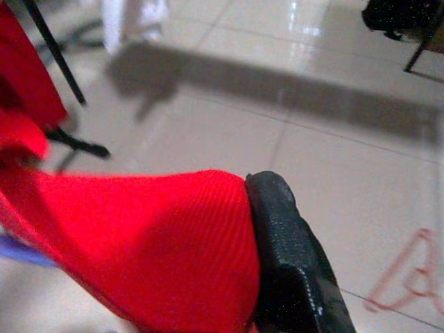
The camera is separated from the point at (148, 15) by 69 cm.
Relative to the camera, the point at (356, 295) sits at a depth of 74 cm.
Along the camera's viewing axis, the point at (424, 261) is 78 cm out.
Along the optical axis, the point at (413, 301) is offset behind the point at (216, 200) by 66 cm.
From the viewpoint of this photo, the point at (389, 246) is 81 cm away.
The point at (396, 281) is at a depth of 76 cm.
